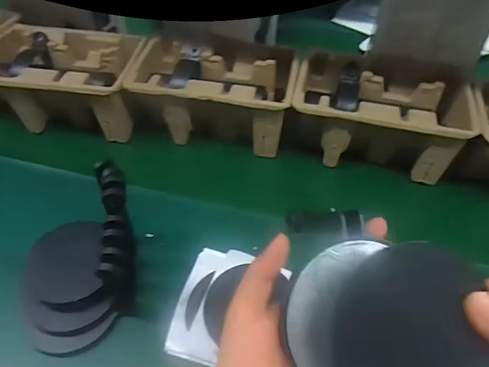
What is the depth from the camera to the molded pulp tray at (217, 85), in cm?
58.6
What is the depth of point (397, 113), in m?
0.509
